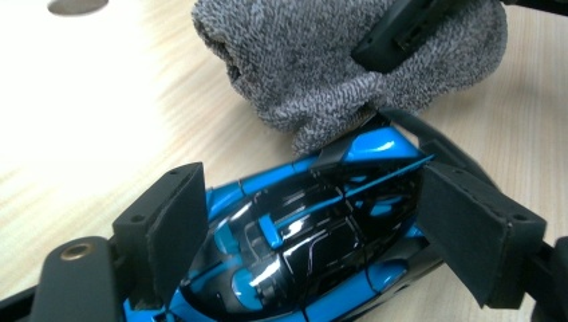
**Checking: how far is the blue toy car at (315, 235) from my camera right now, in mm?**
97 millimetres

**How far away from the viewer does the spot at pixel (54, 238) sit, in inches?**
5.0 inches

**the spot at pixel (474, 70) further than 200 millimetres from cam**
no

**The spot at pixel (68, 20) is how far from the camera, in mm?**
241 millimetres

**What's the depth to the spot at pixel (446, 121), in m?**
0.186 metres

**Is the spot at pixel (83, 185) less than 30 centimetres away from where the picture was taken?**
yes

